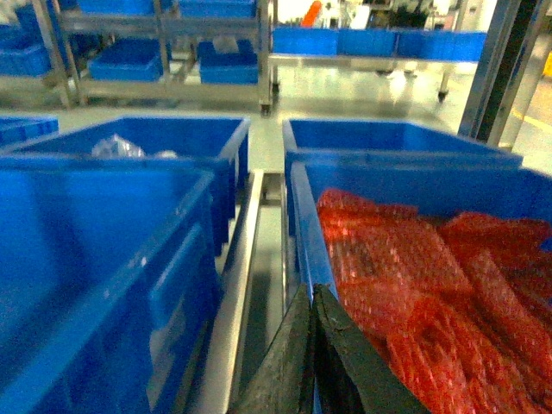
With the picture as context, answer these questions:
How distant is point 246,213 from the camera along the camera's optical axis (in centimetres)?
72.4

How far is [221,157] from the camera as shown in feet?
1.689

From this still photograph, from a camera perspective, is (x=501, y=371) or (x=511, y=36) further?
(x=511, y=36)

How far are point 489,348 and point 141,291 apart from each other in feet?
0.918

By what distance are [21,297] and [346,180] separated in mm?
460

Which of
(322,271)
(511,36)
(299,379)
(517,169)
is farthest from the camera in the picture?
(511,36)

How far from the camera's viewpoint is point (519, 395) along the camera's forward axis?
26.5 cm

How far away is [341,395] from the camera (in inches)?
2.73

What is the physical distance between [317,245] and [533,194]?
1.464 feet

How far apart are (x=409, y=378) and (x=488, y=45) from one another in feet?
2.537

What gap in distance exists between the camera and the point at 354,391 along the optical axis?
0.062m

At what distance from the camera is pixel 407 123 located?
0.938m

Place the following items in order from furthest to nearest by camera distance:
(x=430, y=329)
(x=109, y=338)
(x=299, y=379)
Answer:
(x=430, y=329) → (x=109, y=338) → (x=299, y=379)

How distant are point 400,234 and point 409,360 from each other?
8.88 inches

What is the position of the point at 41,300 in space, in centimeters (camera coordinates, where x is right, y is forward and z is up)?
(-30.3, 43.4, -11.0)

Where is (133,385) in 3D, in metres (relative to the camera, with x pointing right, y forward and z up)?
(-0.094, 0.218, -0.110)

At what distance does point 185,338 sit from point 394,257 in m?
0.250

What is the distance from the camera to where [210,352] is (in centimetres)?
36.7

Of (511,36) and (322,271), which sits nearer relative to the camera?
(322,271)

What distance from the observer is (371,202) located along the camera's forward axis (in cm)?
51.0

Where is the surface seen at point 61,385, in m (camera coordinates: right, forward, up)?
(-0.092, 0.145, -0.072)

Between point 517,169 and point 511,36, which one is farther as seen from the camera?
point 511,36

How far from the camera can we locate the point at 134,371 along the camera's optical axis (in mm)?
219
